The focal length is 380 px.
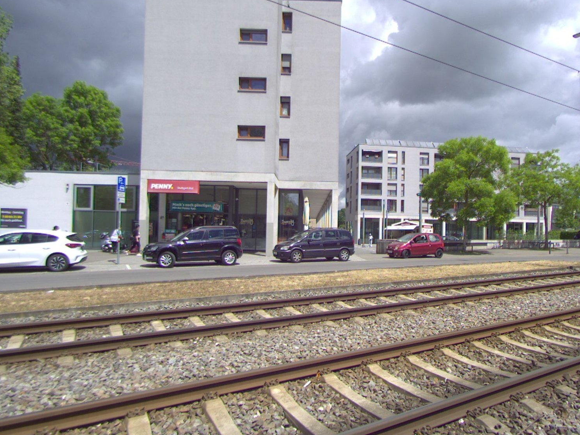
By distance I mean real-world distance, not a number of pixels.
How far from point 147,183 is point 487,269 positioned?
61.0ft

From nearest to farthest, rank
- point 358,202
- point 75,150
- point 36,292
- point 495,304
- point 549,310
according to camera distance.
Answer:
point 549,310 → point 495,304 → point 36,292 → point 75,150 → point 358,202

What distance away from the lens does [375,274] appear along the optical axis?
1185 centimetres

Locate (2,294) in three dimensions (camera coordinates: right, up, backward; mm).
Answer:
(-6023, -1564, -8557)

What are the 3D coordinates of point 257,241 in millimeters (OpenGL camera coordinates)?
(-2273, -1616, -27482)

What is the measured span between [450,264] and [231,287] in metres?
9.83

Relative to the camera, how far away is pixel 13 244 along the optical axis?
14207 mm

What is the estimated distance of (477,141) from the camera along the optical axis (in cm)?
2471

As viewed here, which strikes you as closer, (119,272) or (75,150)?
(119,272)

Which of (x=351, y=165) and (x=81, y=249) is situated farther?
(x=351, y=165)

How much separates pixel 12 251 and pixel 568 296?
17329 millimetres

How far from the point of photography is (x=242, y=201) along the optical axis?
90.6 feet

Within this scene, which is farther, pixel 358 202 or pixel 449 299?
pixel 358 202

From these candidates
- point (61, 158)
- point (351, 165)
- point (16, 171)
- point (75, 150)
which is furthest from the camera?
point (351, 165)

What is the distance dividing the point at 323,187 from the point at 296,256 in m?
9.93

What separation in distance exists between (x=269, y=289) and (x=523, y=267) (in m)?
10.8

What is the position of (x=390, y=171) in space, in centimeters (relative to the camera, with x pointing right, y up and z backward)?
(1815, 787, -6802)

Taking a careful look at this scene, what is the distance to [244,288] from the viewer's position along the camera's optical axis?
932cm

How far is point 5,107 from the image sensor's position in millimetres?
30879

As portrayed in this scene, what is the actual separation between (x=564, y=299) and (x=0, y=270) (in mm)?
17564

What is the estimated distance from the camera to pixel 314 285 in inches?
373

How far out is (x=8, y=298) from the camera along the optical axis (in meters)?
8.10

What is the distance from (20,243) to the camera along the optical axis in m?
14.3
